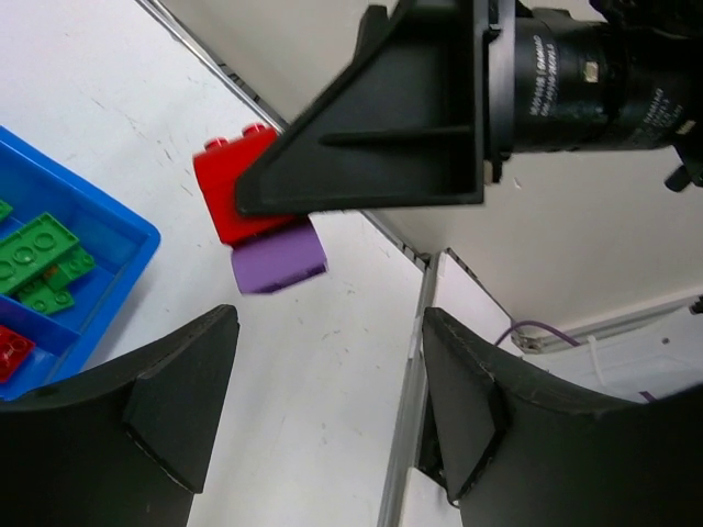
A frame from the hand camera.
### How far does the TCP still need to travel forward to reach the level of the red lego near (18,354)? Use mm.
56

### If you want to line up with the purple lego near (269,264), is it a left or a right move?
left

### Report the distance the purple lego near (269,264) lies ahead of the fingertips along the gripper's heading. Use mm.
12

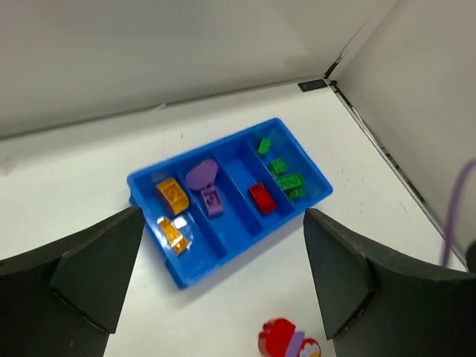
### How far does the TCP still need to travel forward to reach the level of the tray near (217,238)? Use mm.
159

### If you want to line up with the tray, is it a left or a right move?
left

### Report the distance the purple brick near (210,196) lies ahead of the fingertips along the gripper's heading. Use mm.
250

